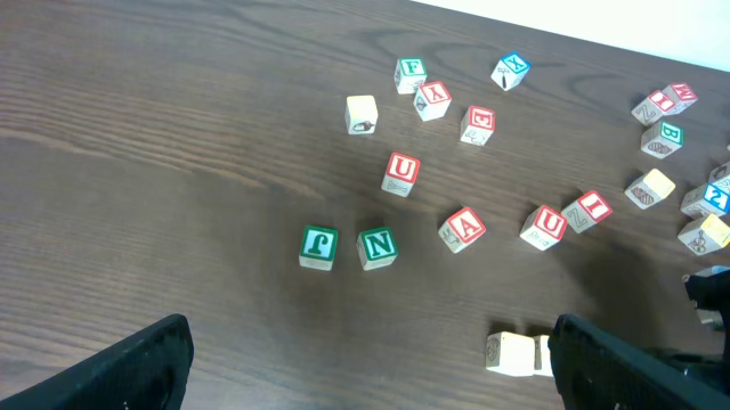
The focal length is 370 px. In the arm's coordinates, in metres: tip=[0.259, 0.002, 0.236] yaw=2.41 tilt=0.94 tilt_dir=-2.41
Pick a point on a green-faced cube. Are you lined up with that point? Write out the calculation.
Green-faced cube: pixel (317, 249)
Where the gripper would land if it went straight down: (322, 377)
Offset right in the picture ≈ -0.012 m
Offset up in the picture ≈ 0.101 m
Picture right, in the arm's axes = (cos(yaw), sin(yaw)) = (cos(2.41), sin(2.41)) = (-0.744, 0.668)
Picture up, in the arm's axes = (-sin(yaw), cos(yaw)) = (-0.668, -0.744)
Move = offset right × picture right + offset up × picture up = -0.012 × (-0.744, 0.668) + 0.101 × (-0.668, -0.744) = (-0.059, -0.083) m
Target = tip + move = (0.259, 0.002) + (-0.059, -0.083) = (0.200, -0.081) m
Distance to move = √((-0.059)² + (-0.083)²) = 0.102 m
Lined up (within 0.02 m)? 0.102 ≥ 0.02, so no
